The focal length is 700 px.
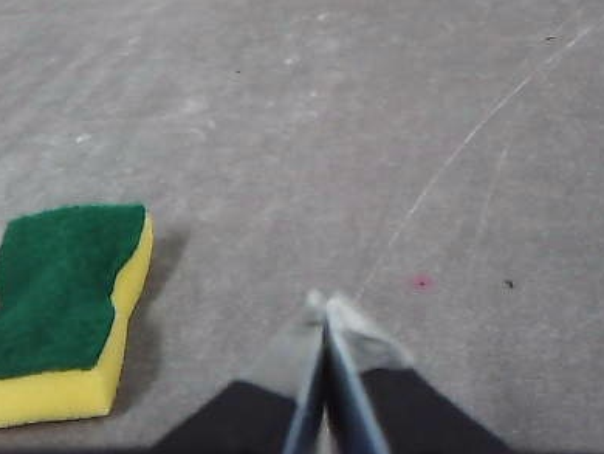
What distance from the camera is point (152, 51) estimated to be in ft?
1.921

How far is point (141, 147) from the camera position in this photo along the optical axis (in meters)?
0.454

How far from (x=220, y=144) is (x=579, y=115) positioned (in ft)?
0.709

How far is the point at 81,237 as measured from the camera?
0.320m

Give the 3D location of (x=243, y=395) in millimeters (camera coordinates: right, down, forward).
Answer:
(-8, 22, 93)

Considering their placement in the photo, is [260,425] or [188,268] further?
[188,268]

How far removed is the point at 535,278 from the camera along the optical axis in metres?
0.300

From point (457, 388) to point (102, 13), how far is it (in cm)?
56.8

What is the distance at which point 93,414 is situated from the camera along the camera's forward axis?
277 mm

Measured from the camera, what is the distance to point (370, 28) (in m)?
0.550

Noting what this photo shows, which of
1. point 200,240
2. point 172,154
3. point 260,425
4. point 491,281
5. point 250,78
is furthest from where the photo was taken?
point 250,78

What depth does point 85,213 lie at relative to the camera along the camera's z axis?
1.089 ft

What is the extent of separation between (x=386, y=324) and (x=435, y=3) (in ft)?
1.189

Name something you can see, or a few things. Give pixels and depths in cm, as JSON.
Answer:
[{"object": "sponge", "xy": [53, 313], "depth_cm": 28.4}]

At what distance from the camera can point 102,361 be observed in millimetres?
271

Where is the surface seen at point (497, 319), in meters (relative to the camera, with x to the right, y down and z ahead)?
(0.080, 0.038, 0.285)

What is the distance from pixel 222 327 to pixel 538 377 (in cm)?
13.2

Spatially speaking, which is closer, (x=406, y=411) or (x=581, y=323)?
(x=406, y=411)
